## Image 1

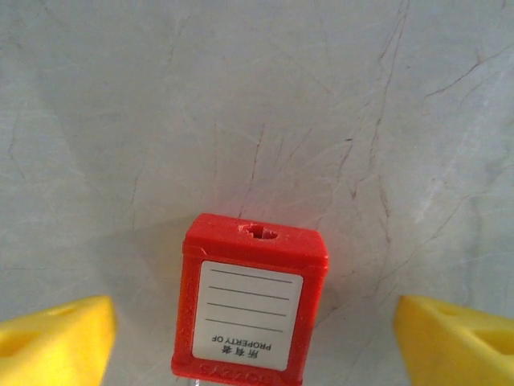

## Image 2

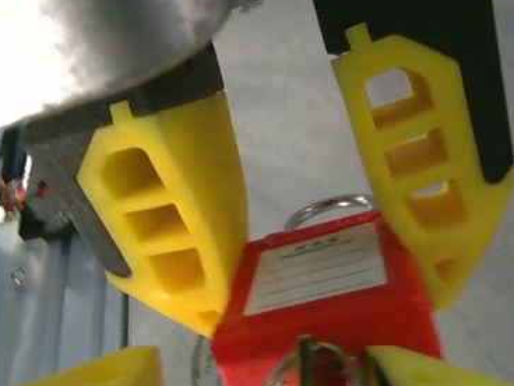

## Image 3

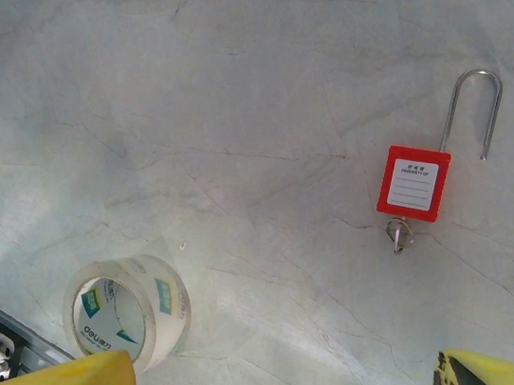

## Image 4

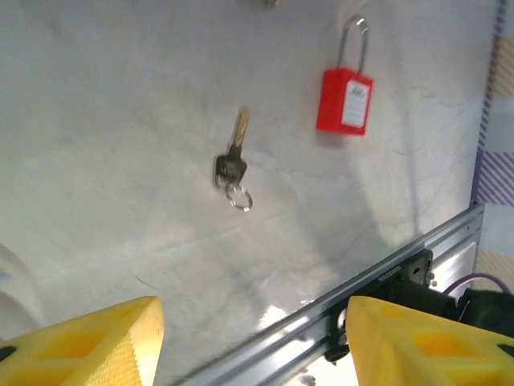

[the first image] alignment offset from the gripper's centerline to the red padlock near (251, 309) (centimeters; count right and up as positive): (-0.1, 0.7)
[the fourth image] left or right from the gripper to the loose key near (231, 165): left
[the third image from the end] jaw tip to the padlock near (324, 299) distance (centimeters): 1.6
